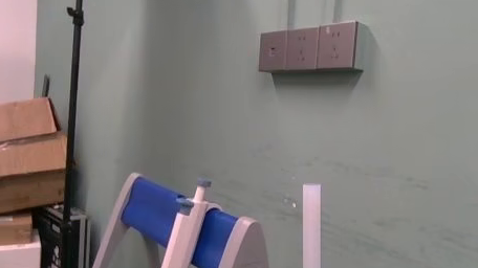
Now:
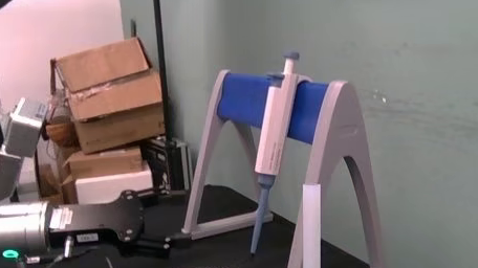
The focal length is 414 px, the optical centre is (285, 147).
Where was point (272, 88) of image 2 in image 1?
[179, 215]
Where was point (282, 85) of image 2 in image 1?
[190, 213]
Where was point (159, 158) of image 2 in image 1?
[53, 230]
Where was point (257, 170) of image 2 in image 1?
out of view
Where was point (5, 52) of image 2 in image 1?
out of view
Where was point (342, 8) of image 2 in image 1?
[261, 112]
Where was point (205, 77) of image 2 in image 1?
[118, 151]
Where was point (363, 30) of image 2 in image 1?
[279, 136]
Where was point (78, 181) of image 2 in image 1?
out of view
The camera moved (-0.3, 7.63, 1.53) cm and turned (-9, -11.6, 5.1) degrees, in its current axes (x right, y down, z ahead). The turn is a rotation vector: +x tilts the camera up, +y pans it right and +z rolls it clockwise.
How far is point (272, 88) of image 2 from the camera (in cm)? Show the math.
In image 1: (179, 215)
Lens distortion: small
Corrected for the turn = (179, 215) rotated by (9, 11.6, -5.1) degrees = (269, 153)
Shift in y = 153 - 88 = 65 px
Pixels from centre = 153 - 147 = 6 px
Depth = (focal length × move down - pixels from centre × move ahead) / shift = (414 × 7.63 - 6 × 1.53) / 65 = (3158.82 - 9.18) / 65 = 3149.64 / 65 = 48.5 cm
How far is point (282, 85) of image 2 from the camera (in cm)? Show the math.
In image 1: (190, 213)
Lens distortion: small
Corrected for the turn = (190, 213) rotated by (9, 11.6, -5.1) degrees = (279, 151)
Shift in y = 151 - 85 = 66 px
Pixels from centre = 151 - 147 = 4 px
Depth = (focal length × move down - pixels from centre × move ahead) / shift = (414 × 7.63 - 4 × 1.53) / 66 = (3158.82 - 6.12) / 66 = 3152.7 / 66 = 47.8 cm
